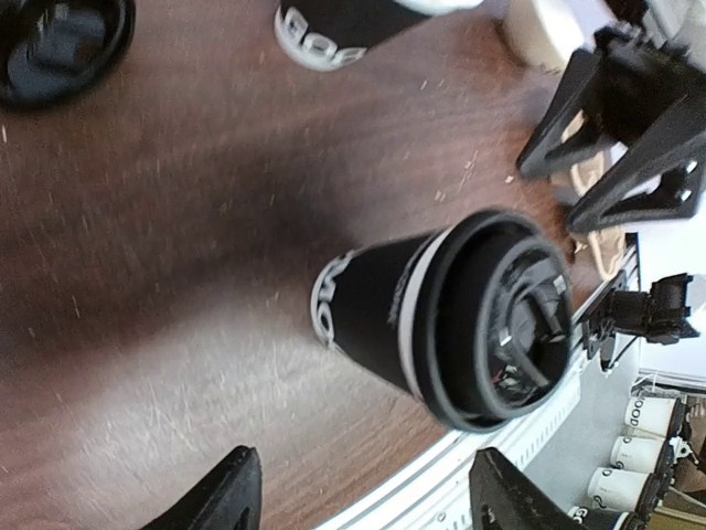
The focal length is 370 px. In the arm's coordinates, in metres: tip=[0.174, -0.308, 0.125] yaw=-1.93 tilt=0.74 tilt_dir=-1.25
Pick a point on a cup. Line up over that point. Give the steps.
Cup: at (457, 311)
Where the gripper would land: (241, 375)
Gap right in the image ≈ 0.039 m
Gap up in the image ≈ 0.041 m
Image right, in the arm's axes = (cos(yaw), sin(yaw)) = (cos(-1.93), sin(-1.93)) = (-0.352, -0.936)
Image up, in the arm's axes = (-sin(yaw), cos(yaw)) = (0.936, -0.352)
Move = gap right · image right + gap up · image up = 0.039 · (-0.352, -0.936) + 0.041 · (0.936, -0.352) = (0.025, -0.051) m
Target = tip + move = (0.174, -0.308) + (0.025, -0.051) = (0.199, -0.359) m
Distance to move = √(0.025² + (-0.051)²) = 0.057 m
Lined up already (within 0.02 m)? 0.057 ≥ 0.02, so no
